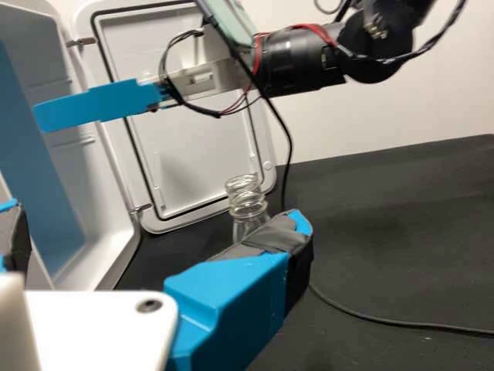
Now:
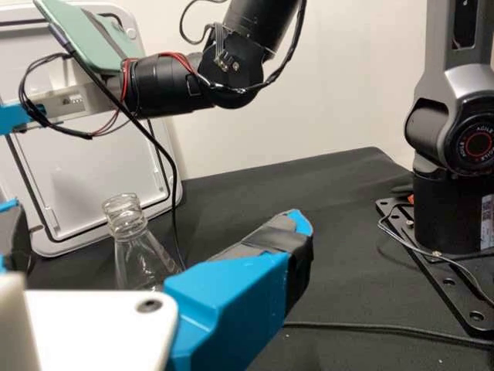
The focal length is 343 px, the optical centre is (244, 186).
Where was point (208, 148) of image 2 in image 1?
[299, 133]
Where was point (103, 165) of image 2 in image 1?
[205, 148]
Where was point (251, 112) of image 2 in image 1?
[348, 96]
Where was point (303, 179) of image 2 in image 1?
[409, 169]
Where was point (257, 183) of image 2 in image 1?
[354, 171]
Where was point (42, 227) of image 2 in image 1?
[151, 206]
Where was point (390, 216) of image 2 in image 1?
out of view
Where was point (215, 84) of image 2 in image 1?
[357, 55]
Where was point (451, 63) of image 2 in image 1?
out of view
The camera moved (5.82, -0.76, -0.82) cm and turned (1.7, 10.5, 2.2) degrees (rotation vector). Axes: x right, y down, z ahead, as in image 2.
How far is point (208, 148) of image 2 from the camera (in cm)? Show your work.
In image 1: (299, 133)
Lens distortion: small
Without the rotation = (299, 133) rotated by (-1.7, -10.5, -2.2) degrees = (234, 143)
Shift in x = 234 - 208 = 26 px
Pixels from centre = 234 - 244 = -10 px
Depth = (focal length * move right - pixels from centre * move ahead) / shift = (343 * 5.82 - (-10) * (-0.82)) / 26 = (1996.26 - 8.2) / 26 = 1988.06 / 26 = 76.5 cm
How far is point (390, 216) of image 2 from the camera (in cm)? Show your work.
In image 1: out of view, so can't triangulate
Estimated depth ~ 45.3 cm
